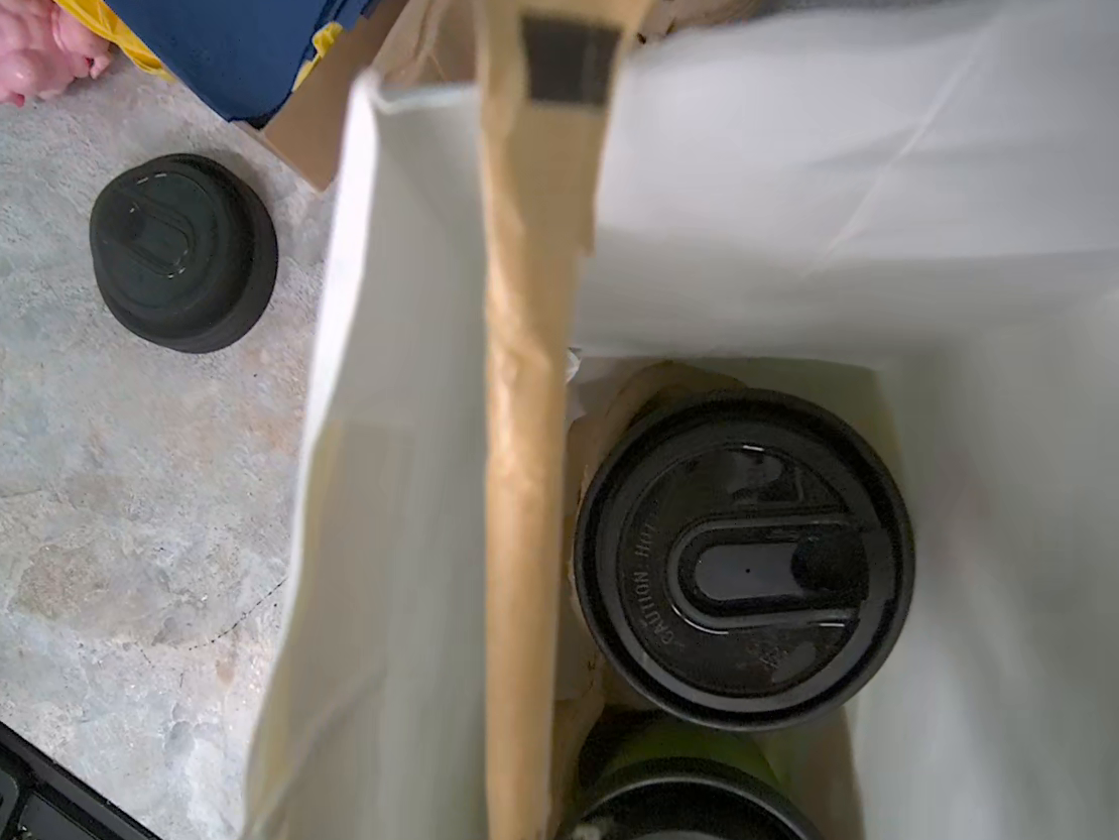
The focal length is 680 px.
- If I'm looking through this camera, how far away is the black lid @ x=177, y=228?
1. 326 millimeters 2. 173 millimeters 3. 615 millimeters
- 1
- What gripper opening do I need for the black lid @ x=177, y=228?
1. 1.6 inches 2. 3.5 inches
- 2
